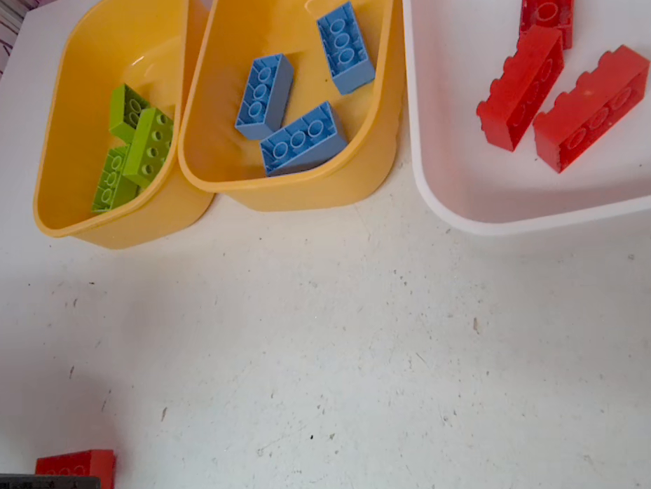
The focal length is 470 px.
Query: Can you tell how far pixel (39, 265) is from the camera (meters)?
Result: 0.515 m.
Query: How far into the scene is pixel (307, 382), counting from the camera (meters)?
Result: 0.320 m.
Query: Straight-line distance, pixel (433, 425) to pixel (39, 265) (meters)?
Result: 0.442 m.
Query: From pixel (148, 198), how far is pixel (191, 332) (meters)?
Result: 0.103 m.
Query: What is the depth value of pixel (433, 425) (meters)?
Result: 0.270 m.
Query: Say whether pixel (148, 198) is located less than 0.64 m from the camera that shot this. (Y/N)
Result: Y.
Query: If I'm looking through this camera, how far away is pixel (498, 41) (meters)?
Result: 0.335 m.
